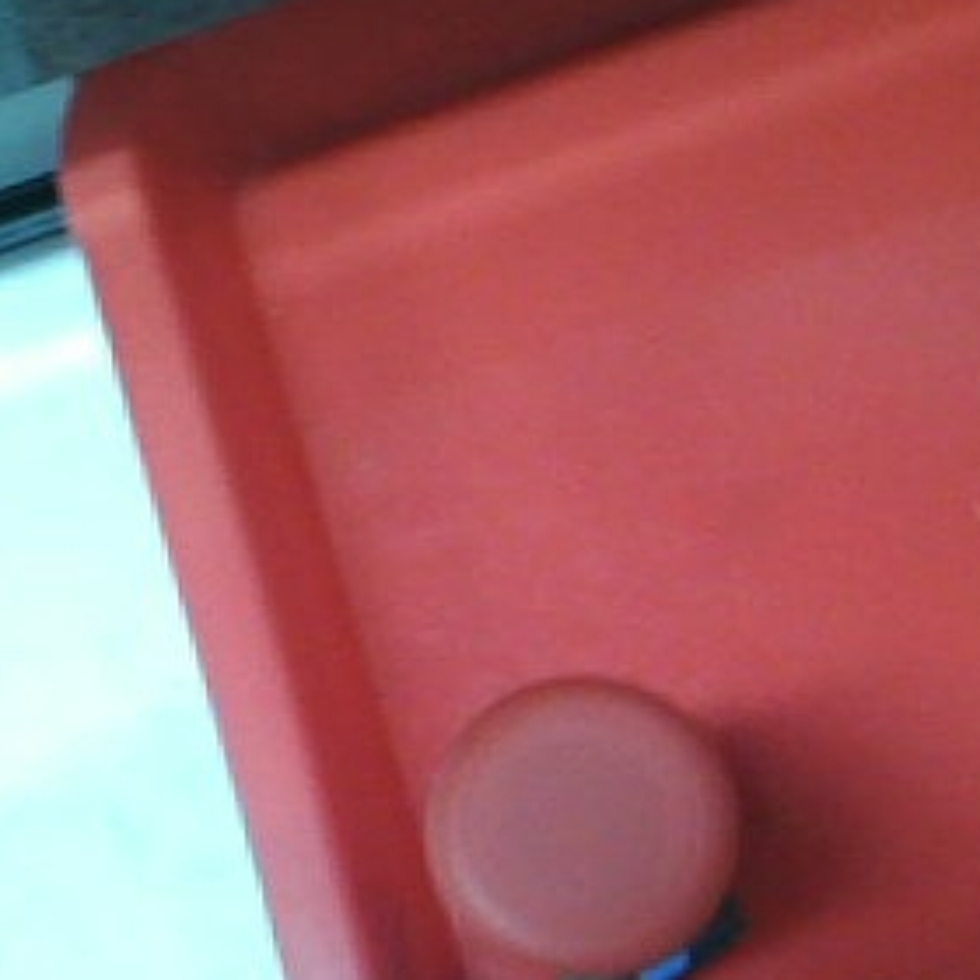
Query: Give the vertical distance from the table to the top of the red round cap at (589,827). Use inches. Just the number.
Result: 3.2
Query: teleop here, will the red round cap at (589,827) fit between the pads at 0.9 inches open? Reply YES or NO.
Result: NO
